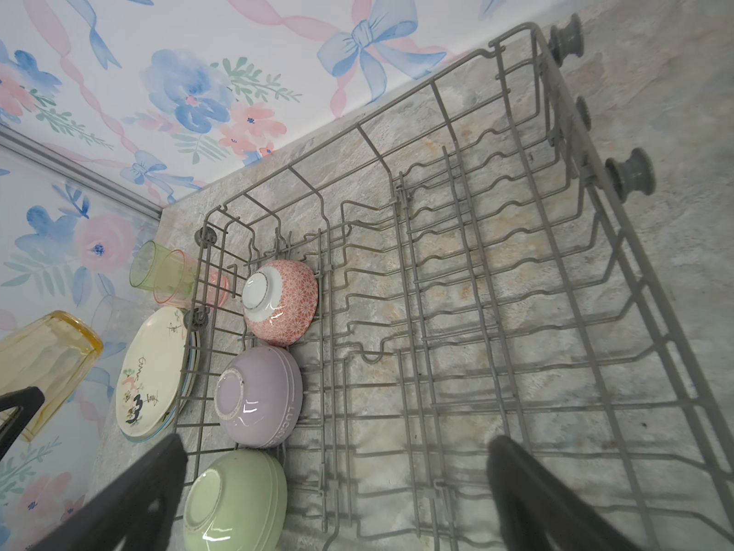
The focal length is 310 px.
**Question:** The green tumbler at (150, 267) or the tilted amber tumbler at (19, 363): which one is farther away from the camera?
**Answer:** The green tumbler

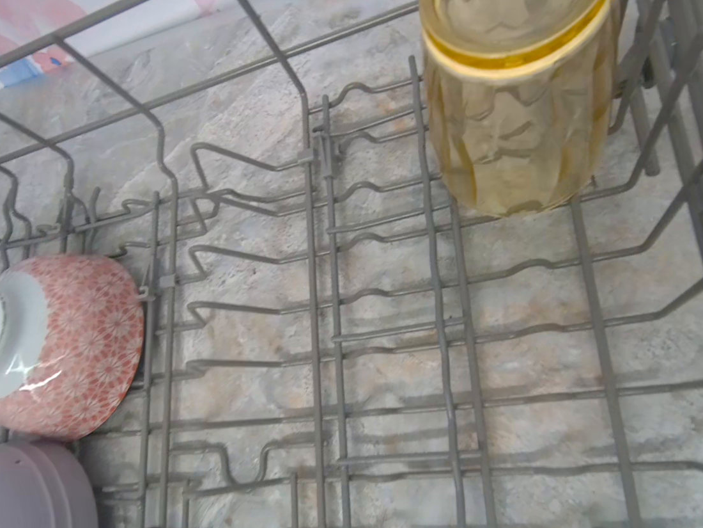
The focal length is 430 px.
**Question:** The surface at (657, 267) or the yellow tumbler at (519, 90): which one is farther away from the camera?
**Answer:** The surface at (657, 267)

